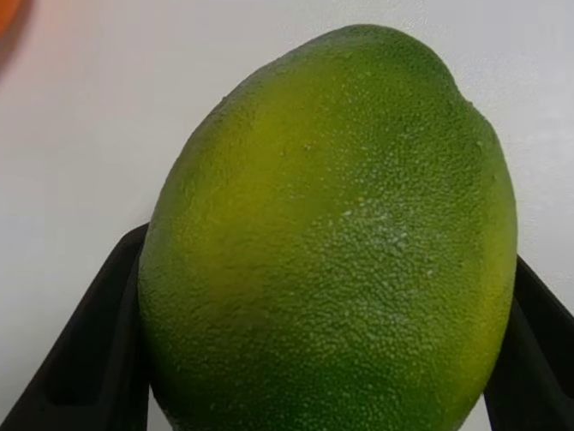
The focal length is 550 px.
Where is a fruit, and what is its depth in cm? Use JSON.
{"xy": [326, 264], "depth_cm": 8.0}
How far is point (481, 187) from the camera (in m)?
0.087
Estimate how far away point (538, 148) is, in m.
0.155
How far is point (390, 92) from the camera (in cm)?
8.8
